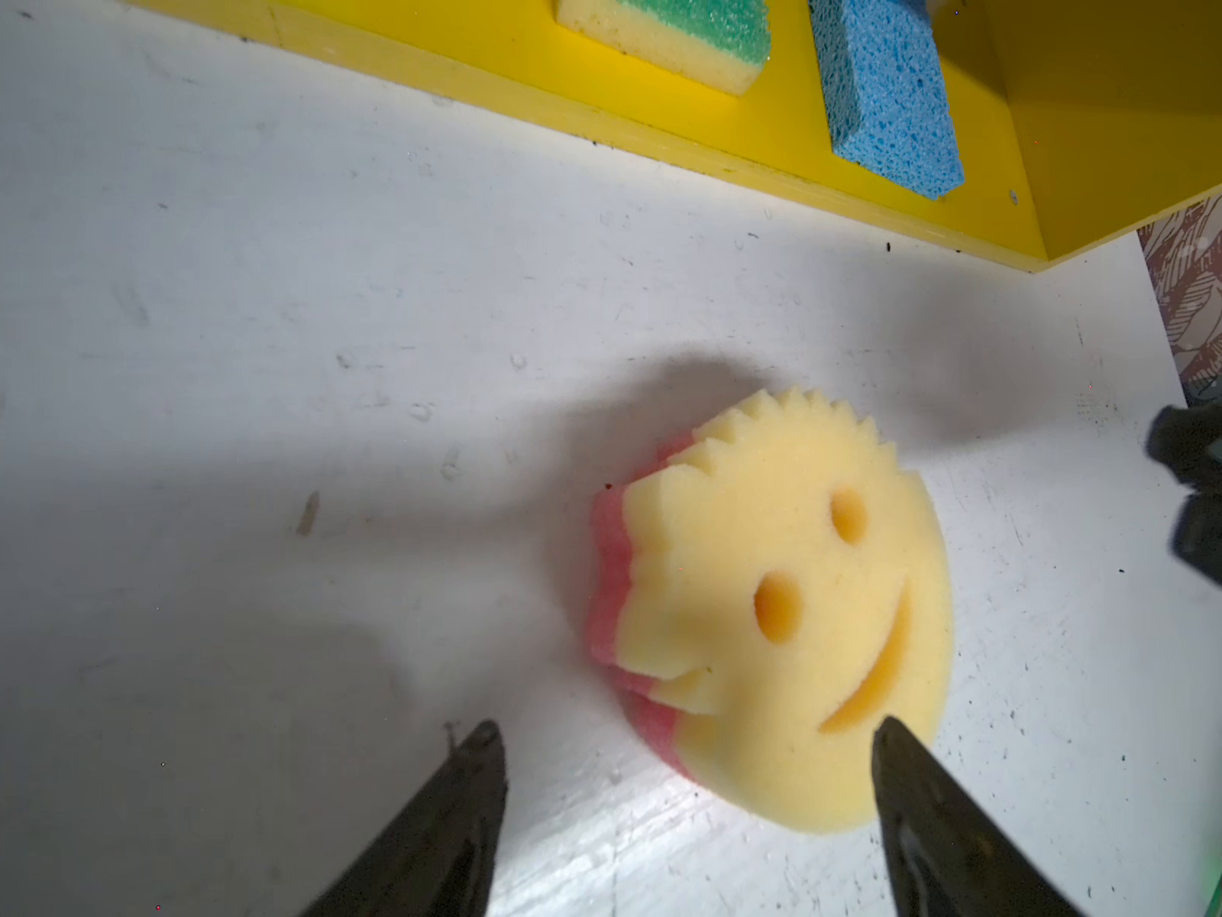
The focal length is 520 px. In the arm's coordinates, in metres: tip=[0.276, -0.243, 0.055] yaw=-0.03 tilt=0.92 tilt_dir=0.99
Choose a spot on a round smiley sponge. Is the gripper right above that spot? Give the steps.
Round smiley sponge: at (773, 616)
Where the gripper would land: (587, 703)
Error right in the picture ≈ 0.032 m
Error up in the picture ≈ 0.020 m
Picture right, in the arm's axes = (cos(yaw), sin(yaw)) = (cos(-0.03), sin(-0.03)) = (1.000, -0.030)
Picture up, in the arm's axes = (-sin(yaw), cos(yaw)) = (0.030, 1.000)
Move = error right × picture right + error up × picture up = 0.032 × (1.000, -0.030) + 0.020 × (0.030, 1.000) = (0.033, 0.019) m
Goal = tip + move = (0.276, -0.243) + (0.033, 0.019) = (0.309, -0.224) m
Length of the move = √(0.033² + 0.019²) = 0.038 m
Lined up (within 0.02 m)? 0.038 ≥ 0.02, so no
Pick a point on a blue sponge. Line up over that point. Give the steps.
Blue sponge: at (884, 93)
Where the gripper would land: (587, 703)
Error right in the picture ≈ 0.108 m
Error up in the picture ≈ 0.216 m
Picture right, in the arm's axes = (cos(yaw), sin(yaw)) = (cos(-0.03), sin(-0.03)) = (1.000, -0.030)
Picture up, in the arm's axes = (-sin(yaw), cos(yaw)) = (0.030, 1.000)
Move = error right × picture right + error up × picture up = 0.108 × (1.000, -0.030) + 0.216 × (0.030, 1.000) = (0.114, 0.213) m
Goal = tip + move = (0.276, -0.243) + (0.114, 0.213) = (0.390, -0.030) m
Length of the move = √(0.114² + 0.213²) = 0.242 m
Lined up to begin with (within 0.02 m)? 0.242 ≥ 0.02, so no
